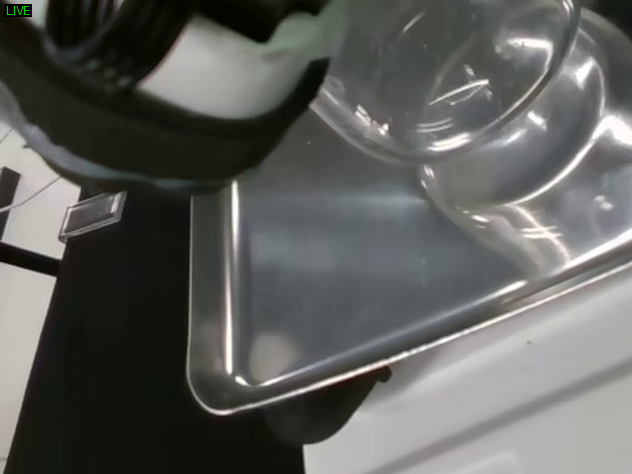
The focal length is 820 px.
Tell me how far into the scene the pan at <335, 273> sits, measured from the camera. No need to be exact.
Around 17 centimetres.
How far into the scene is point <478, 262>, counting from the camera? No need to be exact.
Around 15 centimetres.
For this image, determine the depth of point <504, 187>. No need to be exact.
Around 15 centimetres.
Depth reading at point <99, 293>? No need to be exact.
Around 37 centimetres.
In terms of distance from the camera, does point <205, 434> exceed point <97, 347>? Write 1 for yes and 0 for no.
0
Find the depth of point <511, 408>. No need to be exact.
Around 15 centimetres.
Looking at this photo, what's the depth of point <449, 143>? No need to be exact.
Around 17 centimetres.
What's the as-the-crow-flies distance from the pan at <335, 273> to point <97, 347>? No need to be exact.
Around 21 centimetres.
